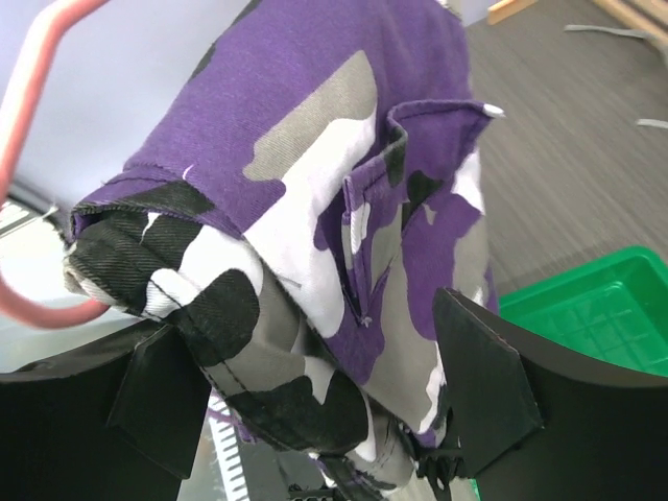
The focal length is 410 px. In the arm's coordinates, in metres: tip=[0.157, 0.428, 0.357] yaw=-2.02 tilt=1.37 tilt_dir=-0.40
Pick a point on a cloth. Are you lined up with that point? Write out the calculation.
Cloth: pixel (288, 221)
Where the gripper would land if lowered straight down: (327, 299)
Offset right in the picture: about 0.000 m
Offset up in the picture: about 0.008 m
Picture right, in the arm's axes = (cos(yaw), sin(yaw)) = (cos(-2.02), sin(-2.02)) = (-0.434, -0.901)
Picture up, in the arm's axes = (-sin(yaw), cos(yaw)) = (0.901, -0.434)
Move = offset right * picture right + offset up * picture up = 0.000 * (-0.434, -0.901) + 0.008 * (0.901, -0.434) = (0.007, -0.003) m
Goal = tip + move = (0.157, 0.428) + (0.007, -0.003) = (0.164, 0.425) m
Distance to move = sqrt(0.007^2 + (-0.003)^2) = 0.008 m
Lined up (within 0.02 m)? 0.008 < 0.02, so yes
